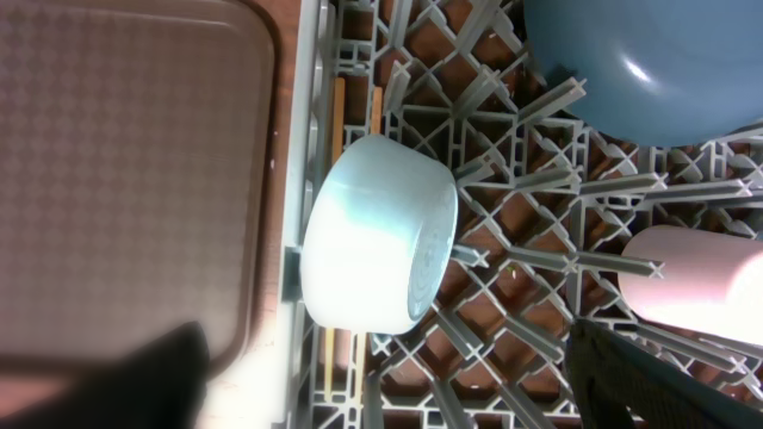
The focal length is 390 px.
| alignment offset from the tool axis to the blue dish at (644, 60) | right 0.15 m, then up 0.06 m |
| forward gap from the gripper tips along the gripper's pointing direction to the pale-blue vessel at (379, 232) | 0.09 m |
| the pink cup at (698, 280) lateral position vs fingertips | right 0.19 m |
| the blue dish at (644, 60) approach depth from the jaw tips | 0.17 m |
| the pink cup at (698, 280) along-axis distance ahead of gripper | 0.12 m |
